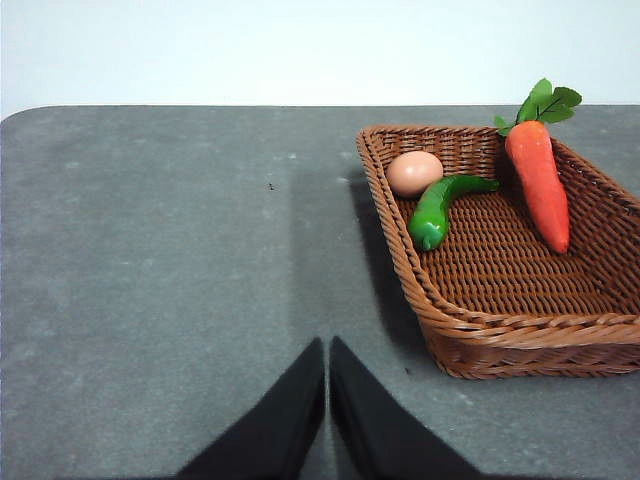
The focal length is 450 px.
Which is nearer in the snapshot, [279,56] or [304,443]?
[304,443]

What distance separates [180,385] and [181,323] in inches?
2.08

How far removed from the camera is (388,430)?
0.077 metres

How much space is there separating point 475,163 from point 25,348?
42.6 centimetres

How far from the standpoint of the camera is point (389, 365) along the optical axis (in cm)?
28.3

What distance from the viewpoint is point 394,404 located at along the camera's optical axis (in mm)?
86

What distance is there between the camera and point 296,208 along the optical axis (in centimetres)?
45.0

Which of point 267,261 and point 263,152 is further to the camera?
point 263,152

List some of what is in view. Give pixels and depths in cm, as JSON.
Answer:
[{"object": "green pepper", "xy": [439, 209], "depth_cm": 36.5}, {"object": "carrot", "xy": [540, 180], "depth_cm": 39.8}, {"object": "basket", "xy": [520, 331], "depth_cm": 21.6}, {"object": "peach-coloured egg", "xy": [415, 173], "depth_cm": 42.6}]

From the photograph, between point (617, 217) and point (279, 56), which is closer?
point (617, 217)

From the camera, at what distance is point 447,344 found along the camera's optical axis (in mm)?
249

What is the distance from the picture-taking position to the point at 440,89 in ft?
2.513

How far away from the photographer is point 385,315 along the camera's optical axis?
0.321 metres

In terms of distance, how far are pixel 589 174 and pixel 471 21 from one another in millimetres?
432

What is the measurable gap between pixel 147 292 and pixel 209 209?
0.129 metres

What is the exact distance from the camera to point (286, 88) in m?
0.730

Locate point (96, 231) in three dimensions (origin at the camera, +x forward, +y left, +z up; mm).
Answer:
(400, 203, 8)

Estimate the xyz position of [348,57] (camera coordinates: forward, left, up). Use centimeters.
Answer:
(71.6, -3.3, 28.8)
